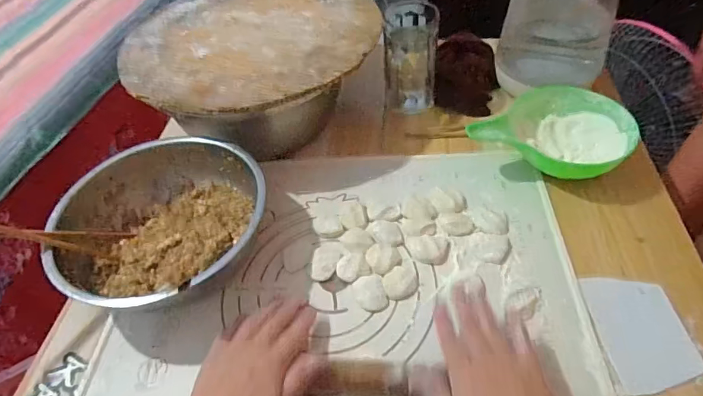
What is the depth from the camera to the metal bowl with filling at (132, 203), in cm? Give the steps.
Opposite edges: (46, 221), (261, 220)
Real size parallel to the image plane ≈ 24.8 cm
Size in pixels = sqrt((261 - 46)^2 + (221 - 220)^2) = 215 px
Focal length ≈ 450 px
Depth = focal length * real size / size in pixels = 450 * 24.8 / 215 = 51.9 cm
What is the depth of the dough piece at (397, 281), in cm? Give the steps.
Opposite edges: (381, 283), (418, 283)
Real size parallel to the image plane ≈ 4.0 cm
Size in pixels = 418 - 381 = 37 px
Depth = focal length * real size / size in pixels = 450 * 4.0 / 37 = 48.6 cm
